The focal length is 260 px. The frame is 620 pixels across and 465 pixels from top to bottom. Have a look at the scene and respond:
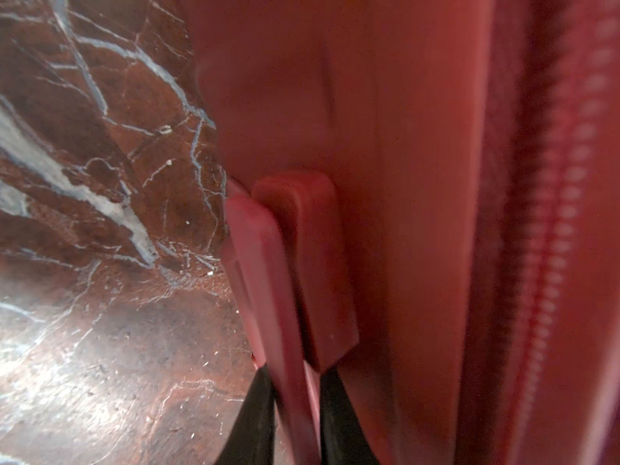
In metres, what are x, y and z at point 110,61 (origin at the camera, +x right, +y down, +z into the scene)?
(-0.076, -0.061, 0.095)

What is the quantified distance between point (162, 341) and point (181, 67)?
12.1 cm

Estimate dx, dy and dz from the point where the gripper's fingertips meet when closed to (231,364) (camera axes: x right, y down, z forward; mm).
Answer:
(-44, 25, 61)

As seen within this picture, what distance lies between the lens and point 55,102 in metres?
0.087

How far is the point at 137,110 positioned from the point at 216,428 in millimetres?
170

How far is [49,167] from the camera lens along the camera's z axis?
0.089 metres

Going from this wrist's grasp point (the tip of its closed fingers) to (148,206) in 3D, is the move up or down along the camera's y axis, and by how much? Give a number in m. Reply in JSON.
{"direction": "up", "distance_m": 0.061}

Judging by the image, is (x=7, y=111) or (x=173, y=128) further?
(x=173, y=128)

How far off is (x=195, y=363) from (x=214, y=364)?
0.47 inches

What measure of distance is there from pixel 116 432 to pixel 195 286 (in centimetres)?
7.3

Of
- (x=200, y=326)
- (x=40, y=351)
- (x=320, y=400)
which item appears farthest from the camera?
(x=200, y=326)

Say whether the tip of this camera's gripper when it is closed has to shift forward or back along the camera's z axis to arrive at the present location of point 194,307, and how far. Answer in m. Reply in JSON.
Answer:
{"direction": "forward", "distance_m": 0.039}

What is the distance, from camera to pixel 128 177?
0.346 feet

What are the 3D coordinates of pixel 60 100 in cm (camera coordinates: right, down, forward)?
(-8.9, -4.4, 8.8)

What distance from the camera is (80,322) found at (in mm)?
103

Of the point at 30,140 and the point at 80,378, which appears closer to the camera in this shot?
the point at 30,140

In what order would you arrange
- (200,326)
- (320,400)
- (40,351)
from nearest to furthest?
(320,400) → (40,351) → (200,326)

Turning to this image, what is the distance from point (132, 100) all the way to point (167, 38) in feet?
0.095

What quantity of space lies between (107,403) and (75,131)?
112mm

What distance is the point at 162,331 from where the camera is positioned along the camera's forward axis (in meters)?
0.126

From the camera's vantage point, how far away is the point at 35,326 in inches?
3.72

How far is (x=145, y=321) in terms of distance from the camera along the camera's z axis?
120 millimetres

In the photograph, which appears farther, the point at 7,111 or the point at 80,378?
the point at 80,378

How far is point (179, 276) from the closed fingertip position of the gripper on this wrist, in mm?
74

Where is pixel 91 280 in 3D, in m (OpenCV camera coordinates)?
(-0.090, 0.018, 0.103)

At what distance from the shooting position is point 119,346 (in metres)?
0.115

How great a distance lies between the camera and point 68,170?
9.3 centimetres
